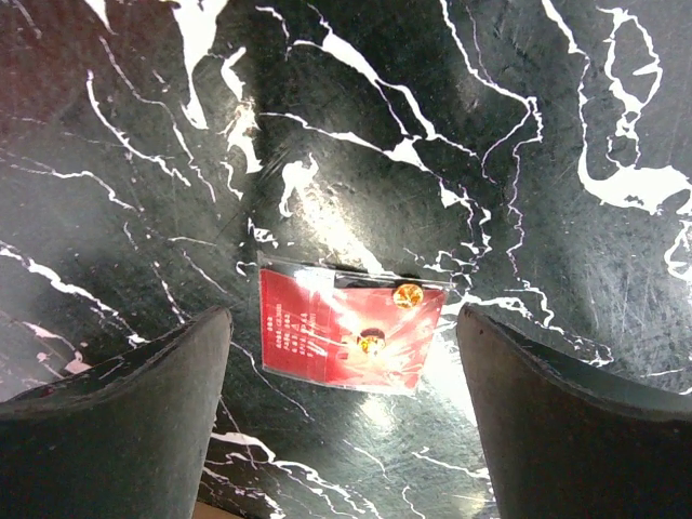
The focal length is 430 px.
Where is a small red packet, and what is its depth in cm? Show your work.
Position in the image: (351, 328)
Opposite edges: (261, 314), (431, 341)
Span in the image = √((431 - 261)² + (341 - 314)²) = 172 px
True span ≈ 7.0 cm
Distance = focal length × true span / span in the image = 430 × 7.0 / 172 = 17.5 cm
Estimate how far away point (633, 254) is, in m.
0.139
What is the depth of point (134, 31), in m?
0.110
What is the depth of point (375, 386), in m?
0.192
